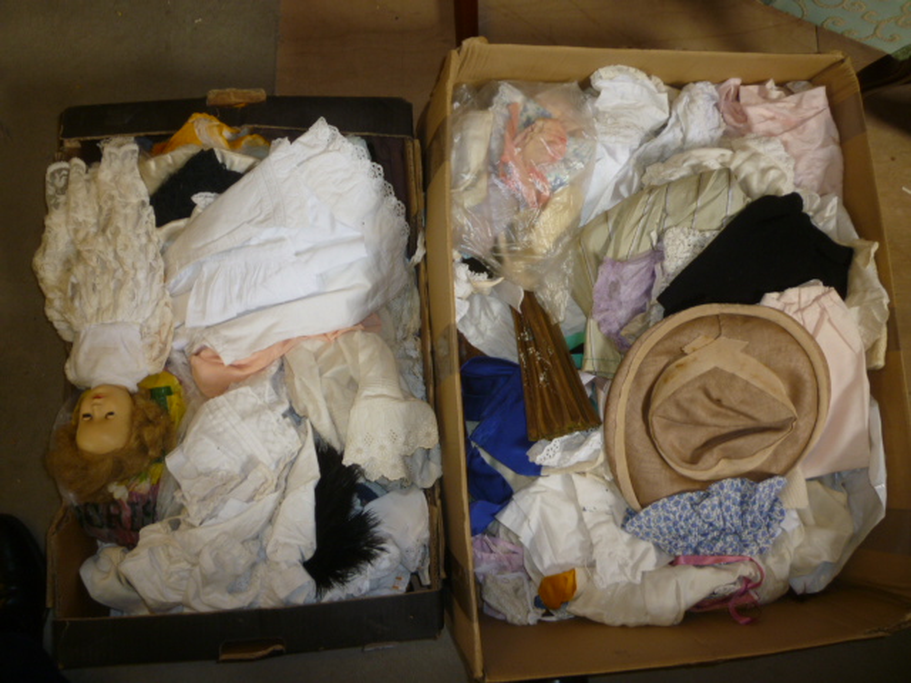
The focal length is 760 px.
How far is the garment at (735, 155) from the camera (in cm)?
98.7
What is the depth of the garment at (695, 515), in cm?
89.5
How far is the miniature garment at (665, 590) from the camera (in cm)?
90.8
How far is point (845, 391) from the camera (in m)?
0.939
